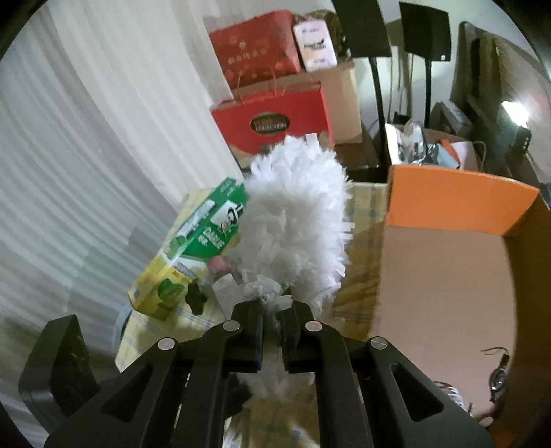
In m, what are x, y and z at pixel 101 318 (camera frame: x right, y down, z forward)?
(-0.460, 0.244, 0.405)

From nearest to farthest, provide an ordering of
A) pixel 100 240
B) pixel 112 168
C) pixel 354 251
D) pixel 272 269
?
1. pixel 272 269
2. pixel 354 251
3. pixel 112 168
4. pixel 100 240

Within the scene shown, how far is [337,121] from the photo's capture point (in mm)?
565

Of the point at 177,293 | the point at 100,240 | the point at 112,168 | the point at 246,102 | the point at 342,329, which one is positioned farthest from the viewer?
the point at 246,102

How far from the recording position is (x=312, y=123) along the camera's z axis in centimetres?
51.0

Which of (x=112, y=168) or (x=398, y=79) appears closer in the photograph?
(x=112, y=168)

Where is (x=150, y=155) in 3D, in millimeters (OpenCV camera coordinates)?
(-226, -138, 337)

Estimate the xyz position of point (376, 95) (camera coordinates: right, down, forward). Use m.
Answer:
(0.388, -0.489, 0.591)

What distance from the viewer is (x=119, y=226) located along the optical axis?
0.416 meters

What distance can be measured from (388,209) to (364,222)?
43 millimetres

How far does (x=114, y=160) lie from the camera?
0.321 metres

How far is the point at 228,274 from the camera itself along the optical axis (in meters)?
0.244

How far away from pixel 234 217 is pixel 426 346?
29.2cm

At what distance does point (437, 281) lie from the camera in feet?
0.588

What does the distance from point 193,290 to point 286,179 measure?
20.1 centimetres

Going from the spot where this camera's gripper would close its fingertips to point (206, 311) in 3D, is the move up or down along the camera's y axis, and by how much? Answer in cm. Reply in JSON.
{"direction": "down", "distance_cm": 7.2}

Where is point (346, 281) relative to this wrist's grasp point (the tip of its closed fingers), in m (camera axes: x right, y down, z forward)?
(0.085, 0.023, 0.096)

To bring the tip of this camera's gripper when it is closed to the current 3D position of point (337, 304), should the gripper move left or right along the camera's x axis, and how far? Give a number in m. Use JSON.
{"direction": "right", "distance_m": 0.072}

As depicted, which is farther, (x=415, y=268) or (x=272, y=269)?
(x=415, y=268)

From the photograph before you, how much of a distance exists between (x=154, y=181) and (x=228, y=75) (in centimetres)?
39.3

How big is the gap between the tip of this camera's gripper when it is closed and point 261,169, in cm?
7.6

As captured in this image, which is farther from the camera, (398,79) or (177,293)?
(398,79)

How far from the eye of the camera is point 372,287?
21.0 cm

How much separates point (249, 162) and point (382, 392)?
27.73 inches

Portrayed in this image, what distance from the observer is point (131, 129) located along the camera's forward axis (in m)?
0.285

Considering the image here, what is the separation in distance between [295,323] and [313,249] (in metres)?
0.044

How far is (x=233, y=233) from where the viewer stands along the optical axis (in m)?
0.310
